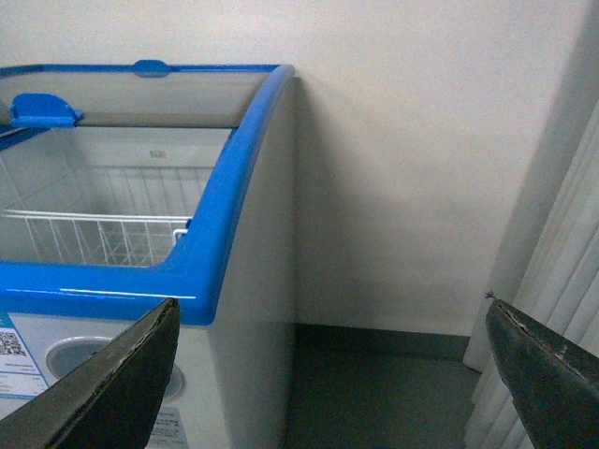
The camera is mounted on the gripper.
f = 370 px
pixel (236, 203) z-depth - 317 mm
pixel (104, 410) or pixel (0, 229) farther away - Pixel (0, 229)
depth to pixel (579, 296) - 547 mm
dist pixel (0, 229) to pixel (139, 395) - 680 mm
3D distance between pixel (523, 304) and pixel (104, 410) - 756 mm
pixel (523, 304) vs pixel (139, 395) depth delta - 593 mm
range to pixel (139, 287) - 249 mm
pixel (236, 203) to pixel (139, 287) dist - 105 mm
